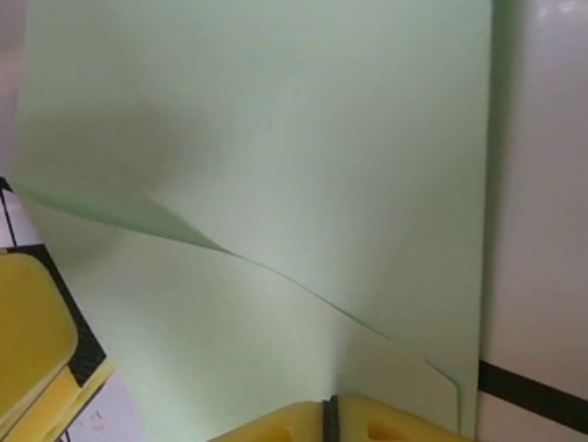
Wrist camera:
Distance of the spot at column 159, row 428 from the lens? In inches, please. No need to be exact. 6 inches
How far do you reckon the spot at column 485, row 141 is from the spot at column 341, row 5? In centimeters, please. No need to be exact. 2 centimeters
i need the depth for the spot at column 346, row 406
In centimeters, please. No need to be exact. 9 centimeters
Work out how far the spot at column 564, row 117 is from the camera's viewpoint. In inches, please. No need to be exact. 2 inches
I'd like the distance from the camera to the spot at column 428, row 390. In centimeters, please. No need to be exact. 8 centimeters
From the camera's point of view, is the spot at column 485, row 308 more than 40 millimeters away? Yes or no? yes
